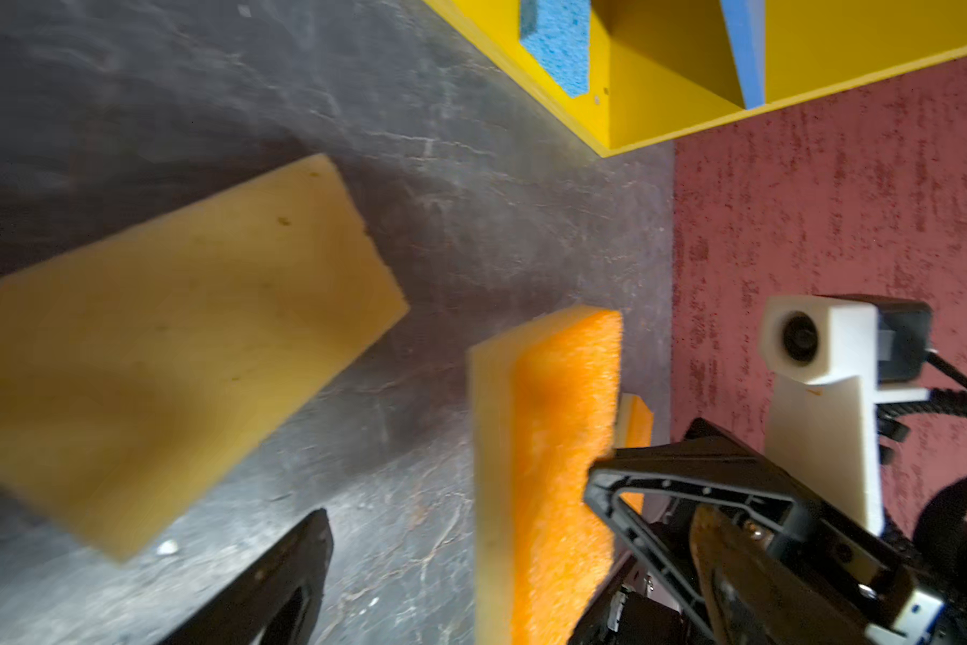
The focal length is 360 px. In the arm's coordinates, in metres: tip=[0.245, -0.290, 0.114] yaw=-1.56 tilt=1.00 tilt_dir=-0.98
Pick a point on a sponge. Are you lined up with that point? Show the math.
Sponge: at (542, 25)
Going straight down, the gripper lands at: (313, 448)
Offset right in the picture ≈ 0.133 m
Offset up in the picture ≈ 0.244 m
Picture right, in the arm's axes = (cos(yaw), sin(yaw)) = (cos(-1.56), sin(-1.56)) = (0.011, -1.000)
Picture up, in the arm's axes = (-sin(yaw), cos(yaw)) = (1.000, 0.011)
Move = offset right × picture right + offset up × picture up = 0.133 × (0.011, -1.000) + 0.244 × (1.000, 0.011) = (0.245, -0.130) m
Goal = tip + move = (0.245, -0.290) + (0.245, -0.130) = (0.490, -0.420) m
Distance to move = √(0.245² + (-0.130)²) = 0.277 m
Lined up (within 0.02 m)? 0.277 ≥ 0.02, so no
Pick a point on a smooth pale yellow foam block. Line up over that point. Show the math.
Smooth pale yellow foam block: at (177, 332)
Going straight down, the gripper lands at: (313, 448)
Offset right in the picture ≈ -0.048 m
Offset up in the picture ≈ 0.049 m
Picture right, in the arm's axes = (cos(yaw), sin(yaw)) = (cos(-1.56), sin(-1.56)) = (0.011, -1.000)
Picture up, in the arm's axes = (-sin(yaw), cos(yaw)) = (1.000, 0.011)
Move = offset right × picture right + offset up × picture up = -0.048 × (0.011, -1.000) + 0.049 × (1.000, 0.011) = (0.048, 0.049) m
Goal = tip + move = (0.245, -0.290) + (0.048, 0.049) = (0.293, -0.241) m
Distance to move = √(0.048² + 0.049²) = 0.069 m
Lined up before moving (within 0.02 m)? 0.069 ≥ 0.02, so no
